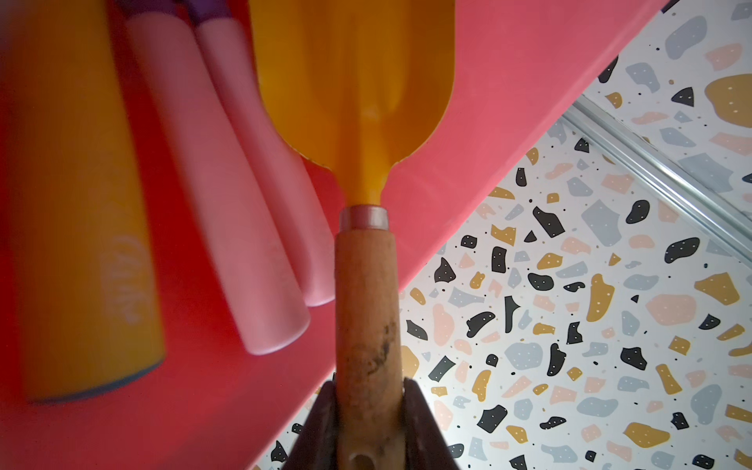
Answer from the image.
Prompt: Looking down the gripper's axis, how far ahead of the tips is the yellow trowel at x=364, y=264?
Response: 0.008 m

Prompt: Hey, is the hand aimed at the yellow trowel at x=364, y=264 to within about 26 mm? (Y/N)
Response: N

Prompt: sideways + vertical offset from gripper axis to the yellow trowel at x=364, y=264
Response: left: 0.002 m, then up: 0.046 m

